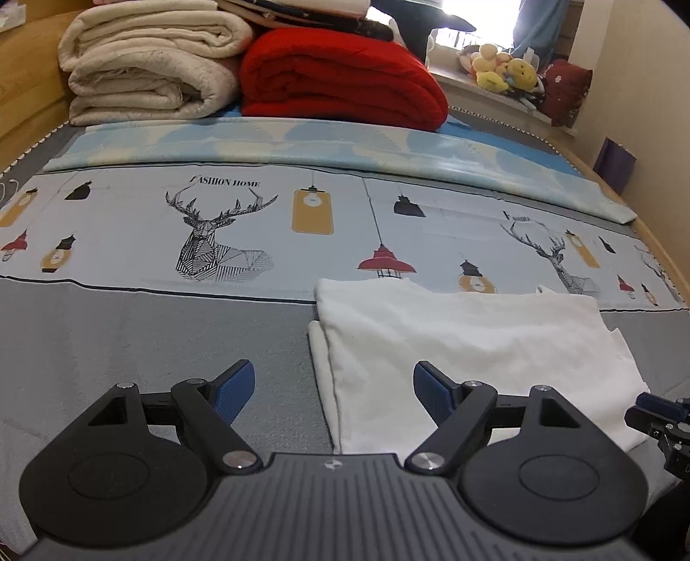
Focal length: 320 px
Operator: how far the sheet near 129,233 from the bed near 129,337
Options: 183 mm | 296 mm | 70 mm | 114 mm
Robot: 183 mm
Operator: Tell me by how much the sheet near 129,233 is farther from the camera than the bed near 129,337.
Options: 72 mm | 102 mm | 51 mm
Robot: 102 mm
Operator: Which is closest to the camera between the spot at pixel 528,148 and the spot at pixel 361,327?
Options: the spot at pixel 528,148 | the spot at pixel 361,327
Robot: the spot at pixel 361,327
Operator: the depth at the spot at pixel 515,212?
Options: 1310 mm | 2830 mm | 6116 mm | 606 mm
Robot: 606 mm
